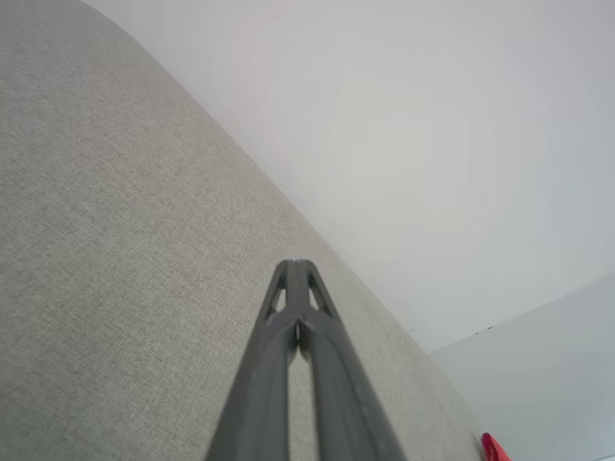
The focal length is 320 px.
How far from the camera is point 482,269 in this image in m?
0.726

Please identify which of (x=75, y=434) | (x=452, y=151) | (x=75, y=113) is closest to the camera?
(x=75, y=434)

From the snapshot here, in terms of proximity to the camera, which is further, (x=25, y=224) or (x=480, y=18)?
(x=480, y=18)

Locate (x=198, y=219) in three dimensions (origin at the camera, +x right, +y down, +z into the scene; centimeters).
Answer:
(-9.3, -1.0, 26.5)

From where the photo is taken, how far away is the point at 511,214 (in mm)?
642

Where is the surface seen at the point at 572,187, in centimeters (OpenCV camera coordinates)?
(50.5, -8.2, 59.7)

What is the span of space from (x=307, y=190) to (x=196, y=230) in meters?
0.405

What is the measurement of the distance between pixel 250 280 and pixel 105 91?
0.216 metres

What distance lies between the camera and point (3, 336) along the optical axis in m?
0.135

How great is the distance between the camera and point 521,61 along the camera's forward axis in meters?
0.484

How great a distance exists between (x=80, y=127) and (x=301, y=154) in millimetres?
414

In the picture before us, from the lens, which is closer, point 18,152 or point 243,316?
point 18,152

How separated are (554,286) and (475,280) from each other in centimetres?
18.1

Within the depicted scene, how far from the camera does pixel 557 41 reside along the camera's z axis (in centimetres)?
46.1

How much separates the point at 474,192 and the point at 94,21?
658 mm

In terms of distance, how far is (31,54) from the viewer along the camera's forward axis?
0.227m

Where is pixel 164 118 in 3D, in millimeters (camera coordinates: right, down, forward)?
(-148, -117, 318)

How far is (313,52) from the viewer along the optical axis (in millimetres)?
504

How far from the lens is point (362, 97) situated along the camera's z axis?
537 millimetres

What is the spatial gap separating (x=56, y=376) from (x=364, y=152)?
1.798 feet

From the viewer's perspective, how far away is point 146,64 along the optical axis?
359 millimetres

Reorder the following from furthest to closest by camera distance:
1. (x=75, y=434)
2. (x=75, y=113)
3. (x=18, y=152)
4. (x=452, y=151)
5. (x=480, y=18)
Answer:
(x=452, y=151), (x=480, y=18), (x=75, y=113), (x=18, y=152), (x=75, y=434)

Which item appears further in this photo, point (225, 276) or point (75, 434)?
point (225, 276)
